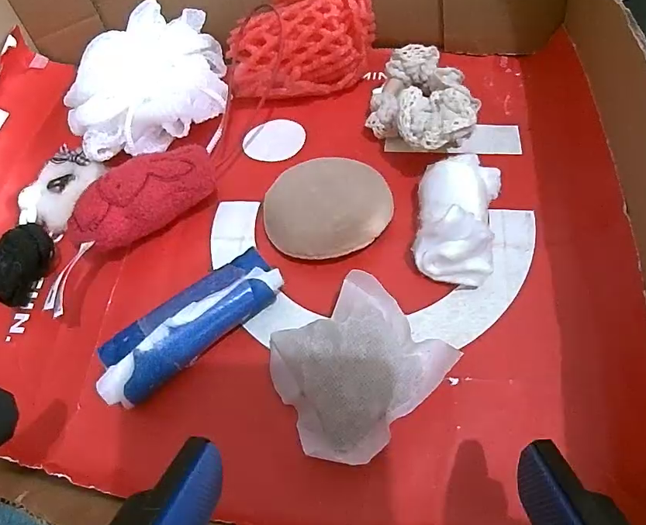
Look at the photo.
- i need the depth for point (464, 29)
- around 23.8 cm
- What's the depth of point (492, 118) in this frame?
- around 22.2 cm
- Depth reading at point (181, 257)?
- around 20.5 cm
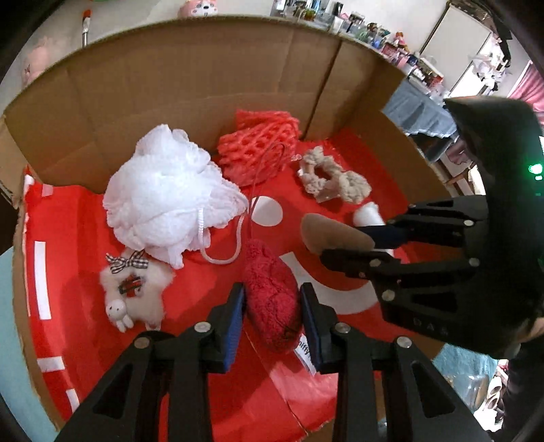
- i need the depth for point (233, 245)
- around 15.9 cm
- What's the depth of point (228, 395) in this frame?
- around 11.2 cm
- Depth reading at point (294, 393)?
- around 11.9 cm
